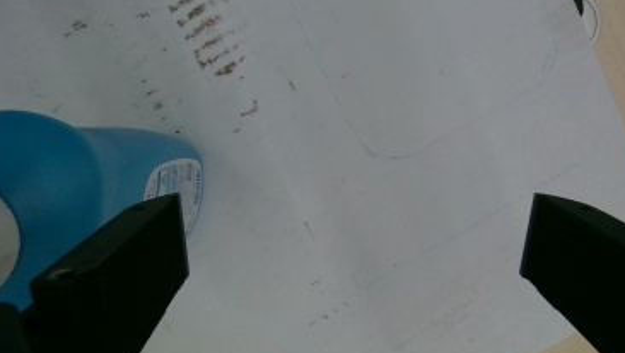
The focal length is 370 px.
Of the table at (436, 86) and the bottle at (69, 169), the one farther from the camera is the table.
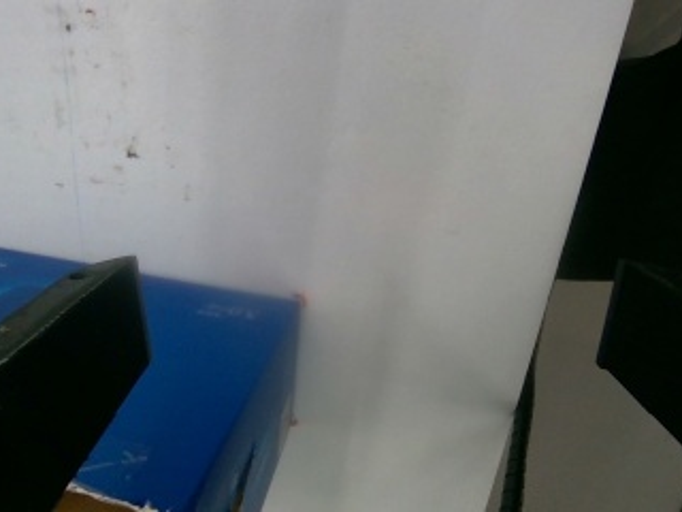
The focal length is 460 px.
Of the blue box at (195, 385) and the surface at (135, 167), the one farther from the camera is the surface at (135, 167).
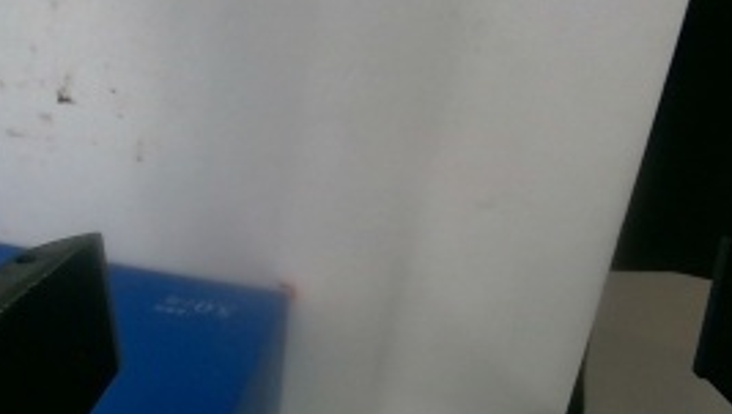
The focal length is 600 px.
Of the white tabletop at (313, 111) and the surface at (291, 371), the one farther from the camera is the surface at (291, 371).
